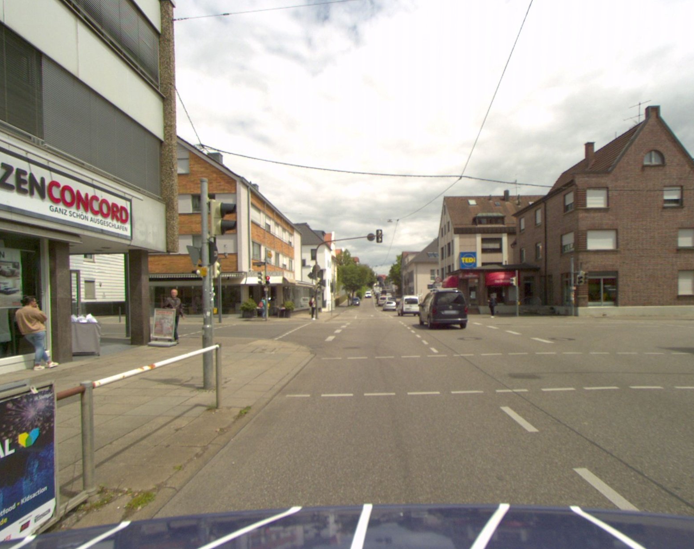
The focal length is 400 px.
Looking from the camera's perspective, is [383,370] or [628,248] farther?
[628,248]

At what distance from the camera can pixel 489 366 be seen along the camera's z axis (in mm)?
9303

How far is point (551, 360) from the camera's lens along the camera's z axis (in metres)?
9.82

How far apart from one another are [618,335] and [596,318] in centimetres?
1166

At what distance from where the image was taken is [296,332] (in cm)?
1875

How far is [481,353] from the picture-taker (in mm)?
11325

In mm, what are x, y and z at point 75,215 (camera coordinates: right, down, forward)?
(-5913, -1258, 9358)

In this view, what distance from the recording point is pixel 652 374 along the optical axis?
7.77 meters

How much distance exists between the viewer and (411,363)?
399 inches

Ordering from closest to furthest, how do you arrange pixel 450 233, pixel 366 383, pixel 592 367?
pixel 366 383 → pixel 592 367 → pixel 450 233

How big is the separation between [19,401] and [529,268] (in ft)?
114

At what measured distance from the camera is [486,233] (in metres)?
50.0

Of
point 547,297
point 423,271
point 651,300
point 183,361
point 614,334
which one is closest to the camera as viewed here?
point 183,361

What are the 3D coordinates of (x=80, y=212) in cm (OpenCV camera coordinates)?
(-589, -134, 948)

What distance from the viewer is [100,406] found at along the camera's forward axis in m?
3.24

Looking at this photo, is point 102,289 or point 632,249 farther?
point 102,289

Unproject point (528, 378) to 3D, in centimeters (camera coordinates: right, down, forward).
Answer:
(367, 209, 778)

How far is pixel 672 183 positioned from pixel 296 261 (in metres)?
35.3

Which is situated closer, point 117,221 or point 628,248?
point 117,221

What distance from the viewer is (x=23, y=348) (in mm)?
8297

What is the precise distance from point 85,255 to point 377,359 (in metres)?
9.48

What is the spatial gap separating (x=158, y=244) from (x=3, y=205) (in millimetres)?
5170

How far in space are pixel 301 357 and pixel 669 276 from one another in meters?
28.5
